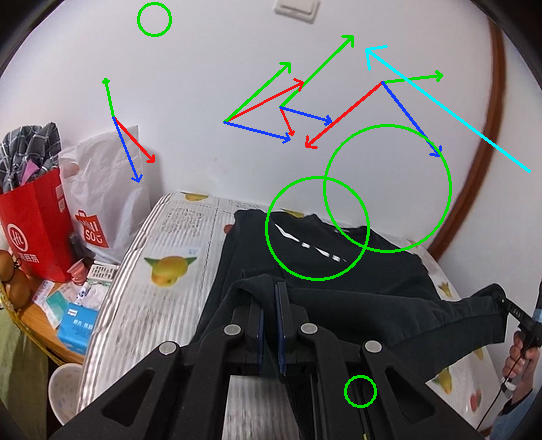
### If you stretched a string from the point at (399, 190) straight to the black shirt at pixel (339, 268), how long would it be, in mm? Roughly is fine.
around 366 mm

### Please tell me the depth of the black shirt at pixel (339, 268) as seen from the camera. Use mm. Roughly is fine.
around 361 mm

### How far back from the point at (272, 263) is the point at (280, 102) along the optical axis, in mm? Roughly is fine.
around 71 mm

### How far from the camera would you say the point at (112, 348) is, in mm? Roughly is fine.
around 159 mm

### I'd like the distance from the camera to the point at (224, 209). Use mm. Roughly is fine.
around 448 mm

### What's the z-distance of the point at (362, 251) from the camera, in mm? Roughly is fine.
around 435 mm

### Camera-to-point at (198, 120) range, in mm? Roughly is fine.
around 384 mm

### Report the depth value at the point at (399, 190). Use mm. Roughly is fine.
around 523 mm

